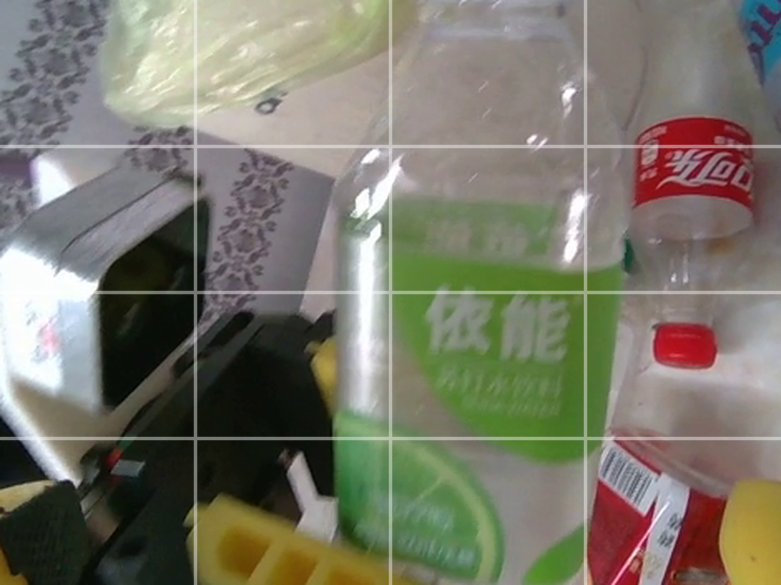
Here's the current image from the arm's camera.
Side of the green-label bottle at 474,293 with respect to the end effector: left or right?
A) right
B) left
A
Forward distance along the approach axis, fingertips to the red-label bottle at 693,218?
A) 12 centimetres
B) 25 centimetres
B
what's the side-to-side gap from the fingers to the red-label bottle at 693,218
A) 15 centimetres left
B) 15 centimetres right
B
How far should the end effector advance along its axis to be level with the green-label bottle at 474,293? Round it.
4 centimetres
